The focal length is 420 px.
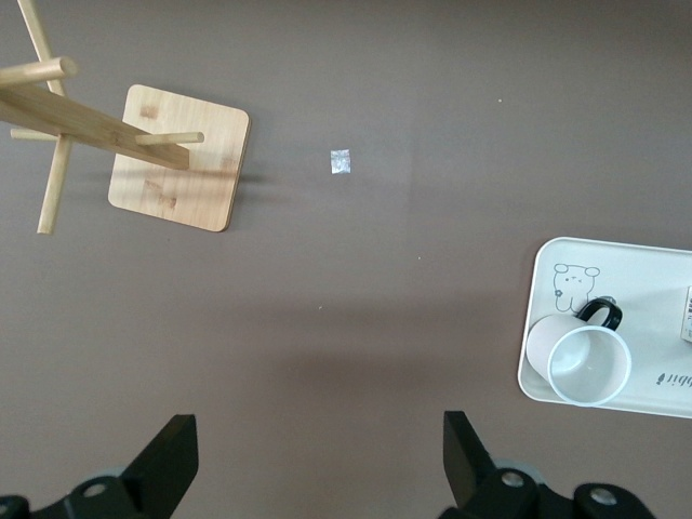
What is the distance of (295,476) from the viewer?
58.3 centimetres

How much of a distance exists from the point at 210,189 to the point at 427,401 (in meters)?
0.404

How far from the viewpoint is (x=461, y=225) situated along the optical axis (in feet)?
1.785

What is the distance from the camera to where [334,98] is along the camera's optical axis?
1.752 feet

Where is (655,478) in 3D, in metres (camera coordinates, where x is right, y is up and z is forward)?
(0.417, -0.292, 0.567)

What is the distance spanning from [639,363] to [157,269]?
2.156 ft

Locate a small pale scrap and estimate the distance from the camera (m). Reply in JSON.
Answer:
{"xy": [341, 161], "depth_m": 0.541}

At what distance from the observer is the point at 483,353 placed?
55.9 centimetres

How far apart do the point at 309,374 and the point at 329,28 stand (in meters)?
0.451

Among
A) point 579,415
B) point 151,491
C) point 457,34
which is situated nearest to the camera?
point 151,491

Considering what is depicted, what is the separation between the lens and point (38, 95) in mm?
286

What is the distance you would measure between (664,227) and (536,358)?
240 mm

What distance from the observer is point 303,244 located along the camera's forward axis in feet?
1.813

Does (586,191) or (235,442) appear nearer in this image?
(586,191)

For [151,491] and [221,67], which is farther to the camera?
[221,67]

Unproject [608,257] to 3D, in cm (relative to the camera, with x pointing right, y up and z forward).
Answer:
(33.6, 0.8, 54.0)

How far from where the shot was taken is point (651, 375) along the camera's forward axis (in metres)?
0.554

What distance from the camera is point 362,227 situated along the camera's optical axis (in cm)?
54.8
